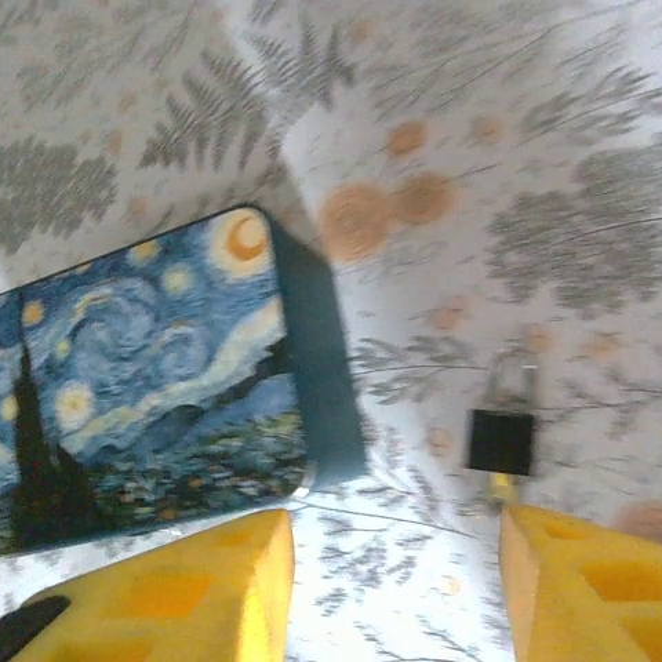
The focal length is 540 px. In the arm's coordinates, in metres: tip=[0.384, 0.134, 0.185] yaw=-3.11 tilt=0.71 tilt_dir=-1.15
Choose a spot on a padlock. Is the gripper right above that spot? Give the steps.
Padlock: at (504, 421)
Going straight down, the gripper lands at: (508, 477)
Offset right in the picture ≈ 0.000 m
Offset up in the picture ≈ 0.026 m
Picture right, in the arm's axes = (cos(yaw), sin(yaw)) = (cos(-3.11), sin(-3.11)) = (-1.000, -0.032)
Picture up, in the arm's axes = (-sin(yaw), cos(yaw)) = (0.032, -1.000)
Move = offset right * picture right + offset up * picture up = 0.000 * (-1.000, -0.032) + 0.026 * (0.032, -1.000) = (0.001, -0.026) m
Target = tip + move = (0.384, 0.134) + (0.001, -0.026) = (0.385, 0.108) m
Distance to move = sqrt(0.001^2 + (-0.026)^2) = 0.026 m
Lined up (within 0.02 m)? 0.026 >= 0.02, so no
